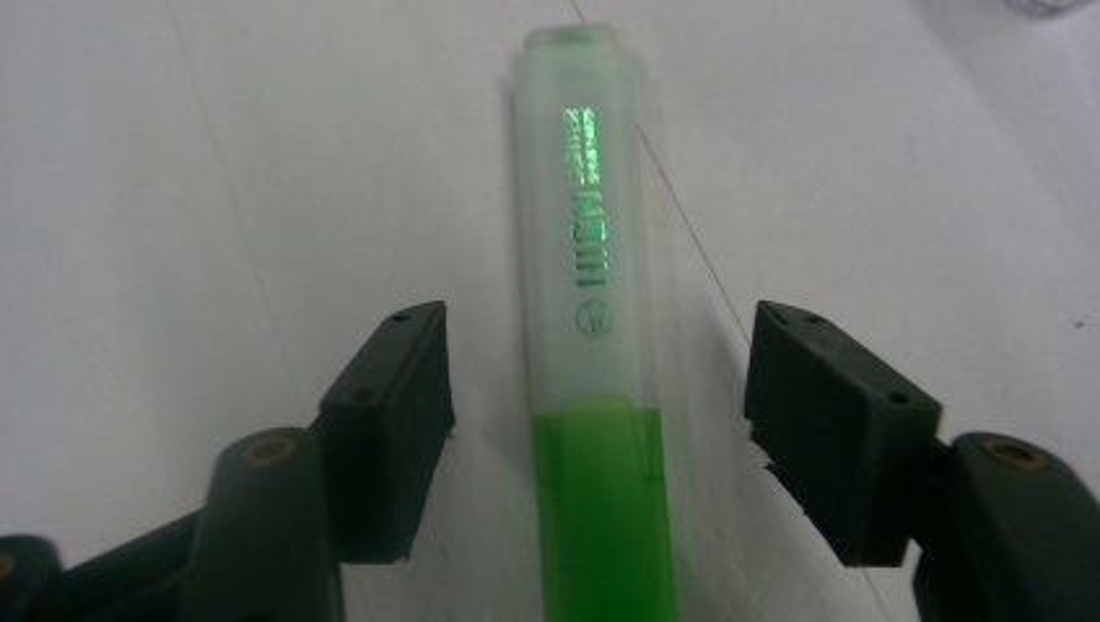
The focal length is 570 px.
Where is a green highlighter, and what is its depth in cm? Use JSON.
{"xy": [608, 581], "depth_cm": 9.6}
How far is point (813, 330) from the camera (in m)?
0.082
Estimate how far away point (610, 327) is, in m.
0.109
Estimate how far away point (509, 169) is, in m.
0.127
